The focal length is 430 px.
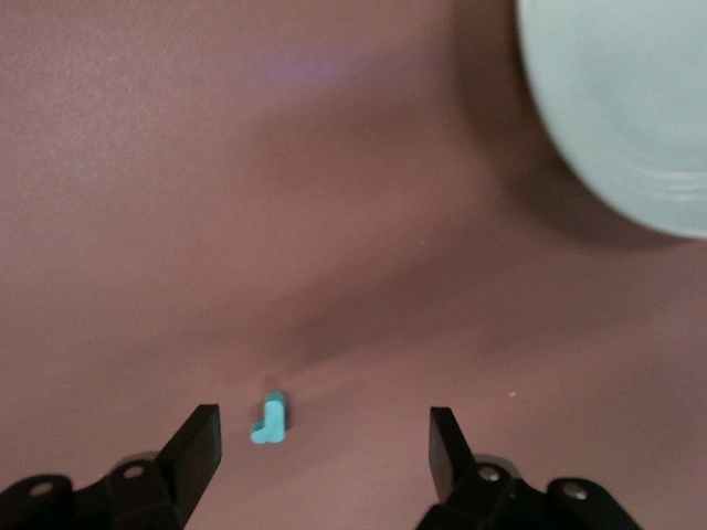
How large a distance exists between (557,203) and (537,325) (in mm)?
60

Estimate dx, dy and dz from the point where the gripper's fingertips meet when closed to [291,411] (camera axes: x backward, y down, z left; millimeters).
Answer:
(-48, 12, 21)

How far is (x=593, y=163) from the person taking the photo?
0.538 feet

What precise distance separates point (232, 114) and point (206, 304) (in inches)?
3.18

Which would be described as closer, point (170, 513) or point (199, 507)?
point (170, 513)

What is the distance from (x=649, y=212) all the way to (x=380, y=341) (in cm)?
12.4

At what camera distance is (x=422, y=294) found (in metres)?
0.20

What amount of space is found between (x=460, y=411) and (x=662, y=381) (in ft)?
0.37

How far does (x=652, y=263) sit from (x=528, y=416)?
9.9 centimetres

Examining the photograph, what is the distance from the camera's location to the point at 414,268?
0.19 meters

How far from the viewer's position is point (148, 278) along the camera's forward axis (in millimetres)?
180

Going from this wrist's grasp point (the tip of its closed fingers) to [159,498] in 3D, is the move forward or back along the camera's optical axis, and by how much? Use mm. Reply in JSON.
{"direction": "back", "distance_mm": 65}

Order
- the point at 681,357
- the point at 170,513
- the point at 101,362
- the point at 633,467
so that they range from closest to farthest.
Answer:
the point at 170,513, the point at 101,362, the point at 681,357, the point at 633,467

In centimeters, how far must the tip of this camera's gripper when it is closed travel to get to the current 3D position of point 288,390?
4.8

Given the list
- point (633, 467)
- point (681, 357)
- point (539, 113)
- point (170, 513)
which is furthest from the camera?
point (633, 467)

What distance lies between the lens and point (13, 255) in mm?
171

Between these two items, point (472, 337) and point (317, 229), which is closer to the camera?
point (317, 229)

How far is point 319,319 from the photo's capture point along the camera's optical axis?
19.5 centimetres

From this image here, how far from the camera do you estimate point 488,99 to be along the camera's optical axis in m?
0.17

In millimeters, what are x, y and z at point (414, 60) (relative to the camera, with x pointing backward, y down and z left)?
(-160, -78, -22)

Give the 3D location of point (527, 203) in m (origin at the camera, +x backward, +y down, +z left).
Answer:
(-0.184, -0.027, -0.074)

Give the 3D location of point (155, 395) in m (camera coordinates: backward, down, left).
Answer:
(-0.201, 0.061, 0.095)

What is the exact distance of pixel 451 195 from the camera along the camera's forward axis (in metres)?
0.18

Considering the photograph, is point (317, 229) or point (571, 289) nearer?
point (317, 229)

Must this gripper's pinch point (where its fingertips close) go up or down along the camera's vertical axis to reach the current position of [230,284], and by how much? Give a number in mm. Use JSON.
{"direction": "up", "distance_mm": 52}

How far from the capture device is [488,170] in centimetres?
17.7
